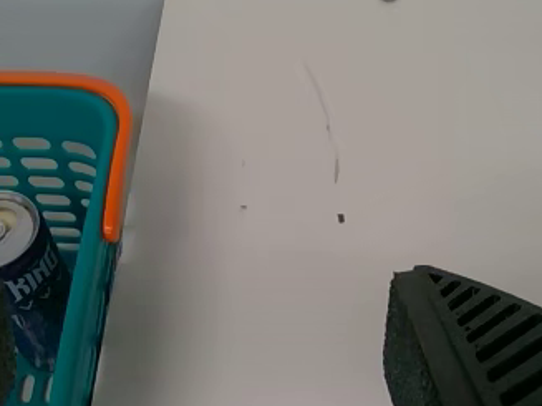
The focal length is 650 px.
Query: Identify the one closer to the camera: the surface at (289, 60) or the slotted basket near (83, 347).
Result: Pretty sure it's the slotted basket near (83, 347).
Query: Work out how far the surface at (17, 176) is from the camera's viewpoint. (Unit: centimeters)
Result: Roughly 44.7 centimeters.
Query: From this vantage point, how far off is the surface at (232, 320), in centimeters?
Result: It's about 34.8 centimeters away.
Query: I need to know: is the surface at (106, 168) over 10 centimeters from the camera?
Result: Yes
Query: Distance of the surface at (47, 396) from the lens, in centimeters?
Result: Somewhere near 46.2 centimeters.
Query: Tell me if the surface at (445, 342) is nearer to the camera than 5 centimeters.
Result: No
